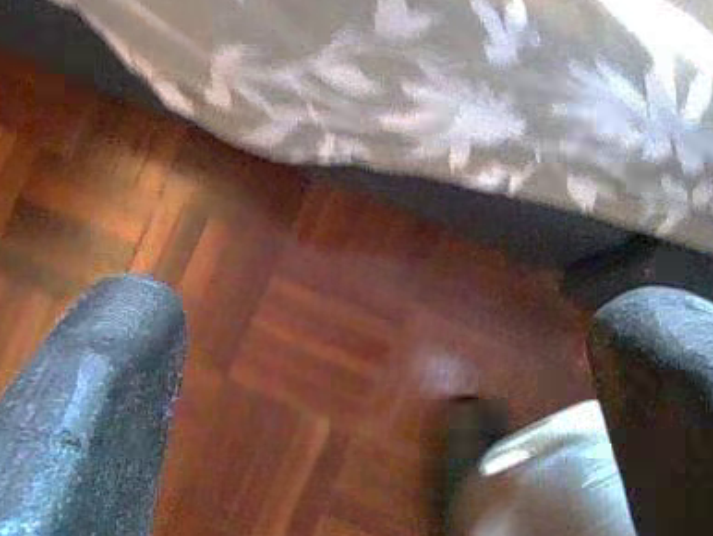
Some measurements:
The straight-line distance between the surface at column 710, row 516 and the surface at column 222, row 85 is 35.6 cm.
From the viewpoint of this photo, the surface at column 556, row 130 is 34.5 cm away.
From the lens, the surface at column 710, row 516 is about 7.3 cm away.
The z-distance from the camera to the surface at column 248, row 512 is 68.6 cm.
The distance from the camera to the surface at column 706, row 71 is 28.2 cm.
